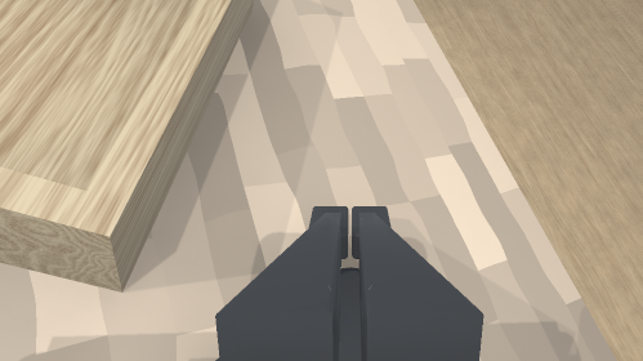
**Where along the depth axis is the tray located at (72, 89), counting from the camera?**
about 138mm

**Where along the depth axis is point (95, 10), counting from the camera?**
about 156mm

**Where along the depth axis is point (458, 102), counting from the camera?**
about 189mm

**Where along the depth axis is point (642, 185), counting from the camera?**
about 1424mm

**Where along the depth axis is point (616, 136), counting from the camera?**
about 1522mm

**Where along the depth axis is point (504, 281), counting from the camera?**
about 149mm

